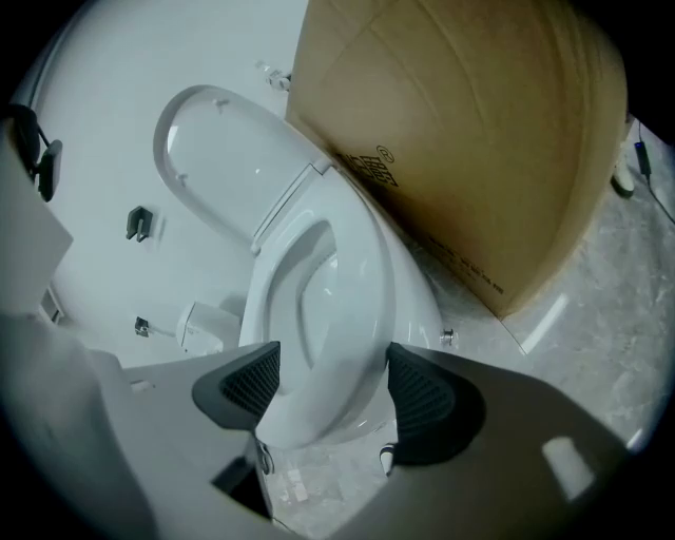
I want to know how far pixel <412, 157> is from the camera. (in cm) Around 17 cm
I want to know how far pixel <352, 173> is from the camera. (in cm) Around 43 cm
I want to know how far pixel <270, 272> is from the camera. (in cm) Around 38 cm
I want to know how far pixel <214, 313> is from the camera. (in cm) Around 78 cm
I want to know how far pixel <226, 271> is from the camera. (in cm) Around 86 cm
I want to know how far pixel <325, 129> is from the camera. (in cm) Around 27 cm
